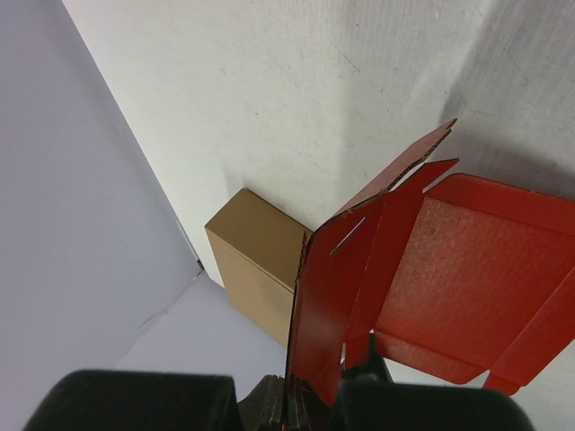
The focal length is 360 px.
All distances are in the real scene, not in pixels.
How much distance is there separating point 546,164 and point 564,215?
0.03 metres

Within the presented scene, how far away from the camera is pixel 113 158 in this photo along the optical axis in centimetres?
48.1

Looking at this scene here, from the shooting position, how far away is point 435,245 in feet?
0.59

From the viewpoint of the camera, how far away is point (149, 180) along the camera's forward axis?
0.56 m

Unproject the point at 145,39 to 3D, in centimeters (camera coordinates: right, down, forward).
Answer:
(-11.9, -14.8, 29.5)

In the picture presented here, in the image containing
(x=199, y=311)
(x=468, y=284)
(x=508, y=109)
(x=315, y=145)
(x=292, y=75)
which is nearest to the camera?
(x=508, y=109)

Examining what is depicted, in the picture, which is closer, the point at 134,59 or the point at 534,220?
the point at 534,220

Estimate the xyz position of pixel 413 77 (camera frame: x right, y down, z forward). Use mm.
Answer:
(60, -64, 164)

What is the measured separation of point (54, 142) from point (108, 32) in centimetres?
15.4

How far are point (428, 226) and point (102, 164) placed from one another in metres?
0.44

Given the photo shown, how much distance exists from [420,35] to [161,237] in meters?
0.58

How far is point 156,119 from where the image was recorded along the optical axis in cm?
39.9

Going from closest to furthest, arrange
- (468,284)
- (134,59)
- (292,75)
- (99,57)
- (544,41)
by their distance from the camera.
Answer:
(544,41), (468,284), (292,75), (134,59), (99,57)

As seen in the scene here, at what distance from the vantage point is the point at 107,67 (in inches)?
15.08

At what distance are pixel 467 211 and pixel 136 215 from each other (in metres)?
0.52

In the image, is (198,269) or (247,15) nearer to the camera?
(247,15)

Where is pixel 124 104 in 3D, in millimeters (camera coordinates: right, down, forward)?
(-197, -134, 429)

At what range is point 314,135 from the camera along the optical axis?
0.24 m

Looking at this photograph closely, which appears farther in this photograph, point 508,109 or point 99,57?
point 99,57

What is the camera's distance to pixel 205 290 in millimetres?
825

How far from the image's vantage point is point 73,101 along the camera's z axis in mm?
400

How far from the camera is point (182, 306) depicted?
0.81 m
